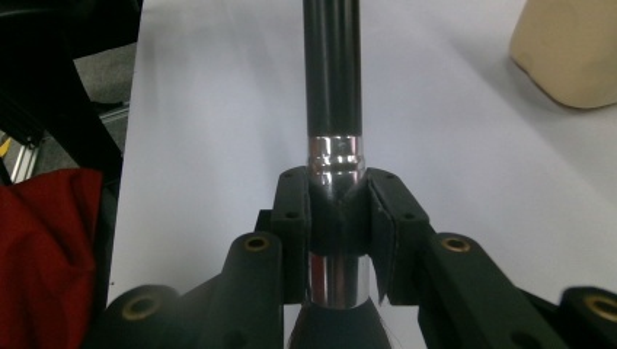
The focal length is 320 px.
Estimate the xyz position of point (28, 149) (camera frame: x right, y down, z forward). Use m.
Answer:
(-1.083, -0.096, 1.215)

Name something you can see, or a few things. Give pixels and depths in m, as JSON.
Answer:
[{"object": "makeup brush", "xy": [333, 109], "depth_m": 0.076}]

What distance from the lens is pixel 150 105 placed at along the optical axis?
27.6 cm

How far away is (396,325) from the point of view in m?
0.16

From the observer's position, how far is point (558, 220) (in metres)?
0.17

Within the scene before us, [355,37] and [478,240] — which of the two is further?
[478,240]

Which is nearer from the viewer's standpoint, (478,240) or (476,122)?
(478,240)

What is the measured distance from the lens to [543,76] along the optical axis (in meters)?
0.21

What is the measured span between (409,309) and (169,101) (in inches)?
9.72

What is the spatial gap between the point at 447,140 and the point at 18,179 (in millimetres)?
1441

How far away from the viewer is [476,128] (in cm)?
21.5

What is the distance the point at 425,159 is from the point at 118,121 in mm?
1374

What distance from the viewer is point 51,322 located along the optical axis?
0.22 metres

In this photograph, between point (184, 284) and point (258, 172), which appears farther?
point (258, 172)

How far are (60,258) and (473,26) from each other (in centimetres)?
38.3

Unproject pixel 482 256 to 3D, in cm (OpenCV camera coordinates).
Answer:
(3.6, 1.7, 6.4)

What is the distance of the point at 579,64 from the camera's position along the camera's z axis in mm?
186

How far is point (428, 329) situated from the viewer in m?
0.07
